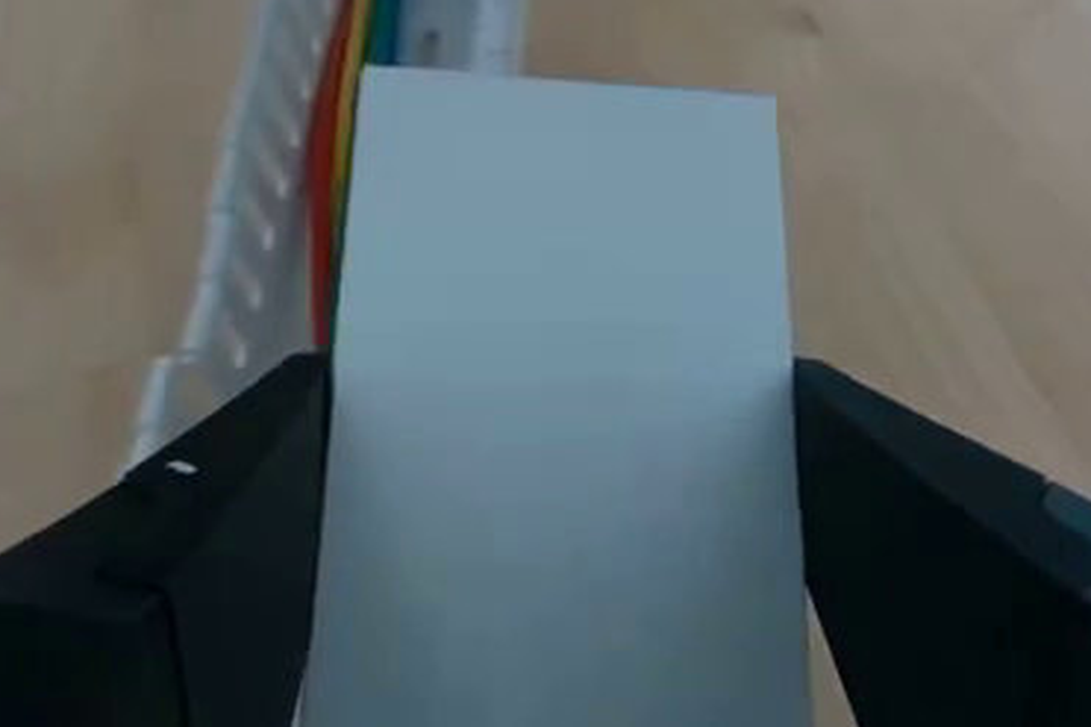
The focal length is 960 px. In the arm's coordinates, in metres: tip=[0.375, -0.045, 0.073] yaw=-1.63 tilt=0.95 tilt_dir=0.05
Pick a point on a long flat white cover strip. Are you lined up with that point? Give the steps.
Long flat white cover strip: at (554, 298)
Spot straight below the gripper: (547, 404)
Gap right in the picture ≈ 0.002 m
Gap up in the picture ≈ 0.009 m
Picture right, in the arm's axes = (cos(yaw), sin(yaw)) = (cos(-1.63), sin(-1.63)) = (-0.059, -0.998)
Picture up, in the arm's axes = (-sin(yaw), cos(yaw)) = (0.998, -0.059)
Move = gap right · picture right + gap up · picture up = 0.002 · (-0.059, -0.998) + 0.009 · (0.998, -0.059) = (0.009, -0.003) m
Goal = tip + move = (0.375, -0.045) + (0.009, -0.003) = (0.384, -0.048) m
Distance to move = √(0.009² + (-0.003)²) = 0.009 m
Lined up (within 0.02 m)? 0.009 < 0.02, so yes
